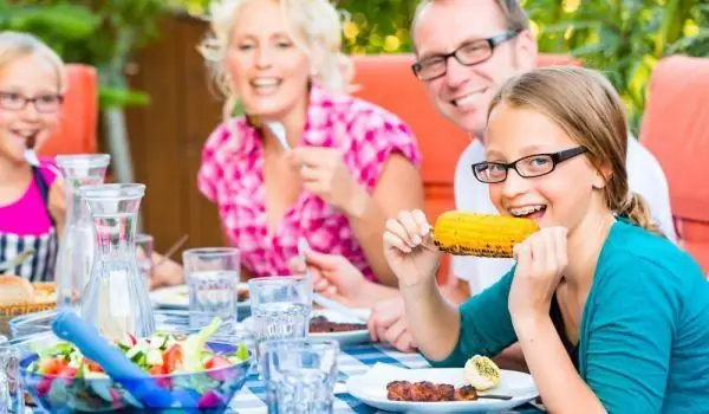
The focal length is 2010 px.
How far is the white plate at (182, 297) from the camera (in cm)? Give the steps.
Edges: (149, 296), (247, 293)
Physical size ≈ 13.4 cm
Size in the image = sqrt((247 - 149)^2 + (296 - 293)^2) = 98 px
Distance from the camera = focal length * physical size / size in the image = 2010 * 13.4 / 98 = 274.8 cm
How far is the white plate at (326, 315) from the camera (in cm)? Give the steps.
Edges: (242, 320), (370, 337)
Physical size ≈ 15.7 cm
Size in the image = sqrt((370 - 242)^2 + (337 - 320)^2) = 129 px
Distance from the camera = focal length * physical size / size in the image = 2010 * 15.7 / 129 = 244.6 cm
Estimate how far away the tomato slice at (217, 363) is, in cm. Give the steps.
Edges: (204, 366), (230, 361)
Physical size ≈ 2.6 cm
Size in the image = sqrt((230 - 204)^2 + (366 - 361)^2) = 26 px
Distance from the camera = focal length * physical size / size in the image = 2010 * 2.6 / 26 = 201.0 cm
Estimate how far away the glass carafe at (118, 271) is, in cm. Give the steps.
Edges: (106, 184), (118, 341)
Physical size ≈ 16.8 cm
Size in the image = sqrt((118 - 106)^2 + (341 - 184)^2) = 157 px
Distance from the camera = focal length * physical size / size in the image = 2010 * 16.8 / 157 = 215.1 cm
